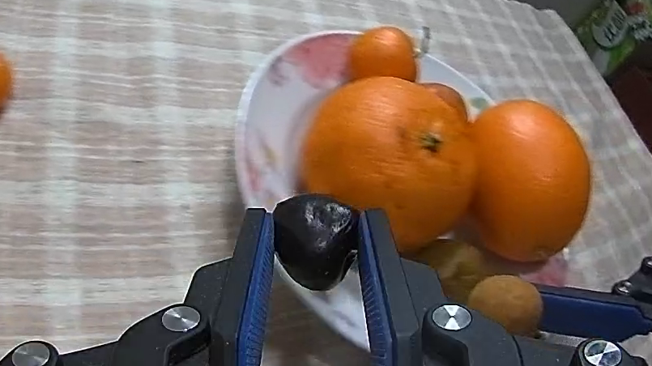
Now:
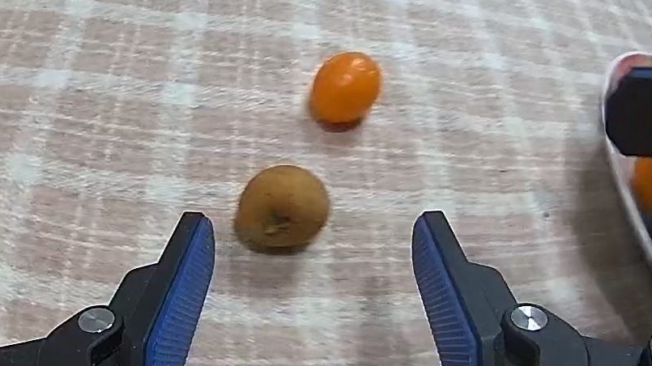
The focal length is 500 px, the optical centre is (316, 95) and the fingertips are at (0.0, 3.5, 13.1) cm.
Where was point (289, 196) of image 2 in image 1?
out of view
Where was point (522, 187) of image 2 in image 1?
[162, 178]
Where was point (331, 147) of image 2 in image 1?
out of view
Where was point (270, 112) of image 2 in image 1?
out of view
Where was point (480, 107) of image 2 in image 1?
[133, 97]
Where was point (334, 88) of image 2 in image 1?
out of view
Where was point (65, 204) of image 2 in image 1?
out of view
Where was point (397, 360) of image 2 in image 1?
out of view
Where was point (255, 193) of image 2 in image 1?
out of view
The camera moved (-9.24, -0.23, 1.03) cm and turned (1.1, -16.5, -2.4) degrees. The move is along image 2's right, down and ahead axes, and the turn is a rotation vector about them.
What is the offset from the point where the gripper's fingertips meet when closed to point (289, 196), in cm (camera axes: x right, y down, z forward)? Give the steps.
Same point in image 1: out of view, so can't triangulate
Depth by eye ≈ 14.3 cm
Right of the camera = (x - centre x) * depth / focal length = (289 - 316) * 14.3 / 500 = -0.8 cm
Down from the camera = (y - centre y) * depth / focal length = (196 - 95) * 14.3 / 500 = 2.9 cm
From the fingertips = (right, down, depth) - fingertips = (-0.8, 2.9, 14.3) - (0.0, 3.5, 13.1) = (-0.8, -0.6, 1.2) cm
Between the fingers? maybe
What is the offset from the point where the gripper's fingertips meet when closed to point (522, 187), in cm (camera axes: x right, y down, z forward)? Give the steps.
Same point in image 1: (162, 178)
Lens distortion: too large to triangulate
Depth by eye ≈ 19.4 cm
Right of the camera ≈ 8.6 cm
Down from the camera ≈ 3.9 cm
From the fingertips = (right, down, depth) - fingertips = (8.6, 3.9, 19.4) - (0.0, 3.5, 13.1) = (8.6, 0.4, 6.3) cm
Between the fingers? no
